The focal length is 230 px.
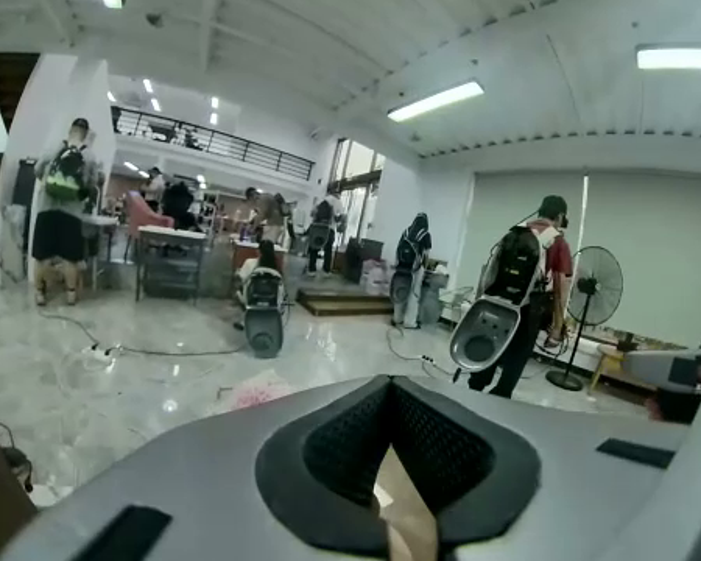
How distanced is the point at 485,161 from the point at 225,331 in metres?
3.988

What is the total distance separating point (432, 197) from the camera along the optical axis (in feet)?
12.483

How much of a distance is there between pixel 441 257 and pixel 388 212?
158.1cm

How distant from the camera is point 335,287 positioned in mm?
3746

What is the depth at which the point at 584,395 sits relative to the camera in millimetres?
1469

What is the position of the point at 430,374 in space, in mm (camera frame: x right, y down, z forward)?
(670, 827, 1889)

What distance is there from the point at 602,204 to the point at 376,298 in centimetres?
344.5

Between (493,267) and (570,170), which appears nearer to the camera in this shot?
(493,267)

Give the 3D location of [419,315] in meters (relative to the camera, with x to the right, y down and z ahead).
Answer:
(0.959, 0.503, 3.179)

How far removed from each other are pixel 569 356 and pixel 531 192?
2.233m

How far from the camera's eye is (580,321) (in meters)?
1.654

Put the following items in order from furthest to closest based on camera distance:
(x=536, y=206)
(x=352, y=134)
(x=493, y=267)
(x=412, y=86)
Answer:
(x=352, y=134), (x=536, y=206), (x=412, y=86), (x=493, y=267)

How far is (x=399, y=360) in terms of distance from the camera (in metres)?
2.100

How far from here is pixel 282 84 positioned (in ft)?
8.129

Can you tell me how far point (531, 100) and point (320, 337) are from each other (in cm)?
332.4

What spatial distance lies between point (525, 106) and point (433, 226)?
2.340 m

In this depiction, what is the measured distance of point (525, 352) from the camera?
119.1cm

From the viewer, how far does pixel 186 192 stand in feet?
11.772

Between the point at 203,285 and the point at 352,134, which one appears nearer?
the point at 203,285

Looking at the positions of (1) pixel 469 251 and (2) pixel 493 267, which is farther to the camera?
(1) pixel 469 251

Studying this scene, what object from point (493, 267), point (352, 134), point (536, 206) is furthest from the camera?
point (352, 134)

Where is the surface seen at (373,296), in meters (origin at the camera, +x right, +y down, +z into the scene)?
(0.355, 0.264, 3.732)

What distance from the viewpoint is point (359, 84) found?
7.303ft
